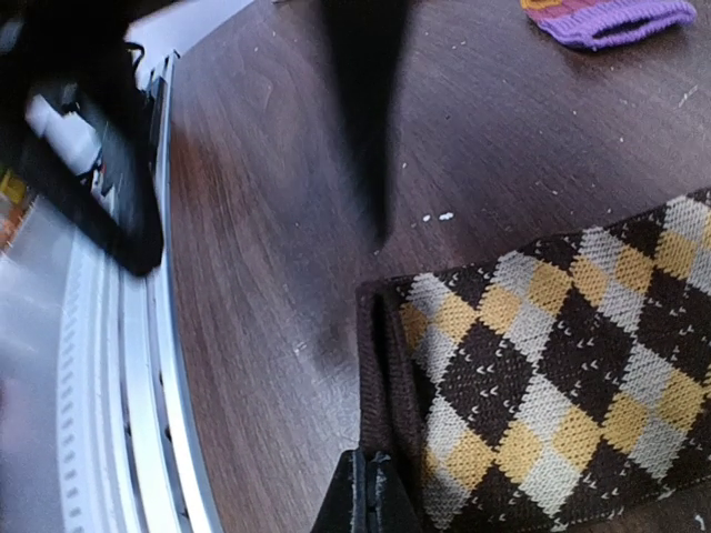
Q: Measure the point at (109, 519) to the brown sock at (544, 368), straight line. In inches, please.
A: 7.8 in
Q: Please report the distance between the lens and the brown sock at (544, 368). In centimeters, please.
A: 8.5 cm
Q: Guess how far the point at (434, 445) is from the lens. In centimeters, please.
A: 8.9 cm
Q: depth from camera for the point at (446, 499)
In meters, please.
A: 0.082 m
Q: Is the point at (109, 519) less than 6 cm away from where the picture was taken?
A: No
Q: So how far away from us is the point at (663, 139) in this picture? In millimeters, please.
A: 100 mm
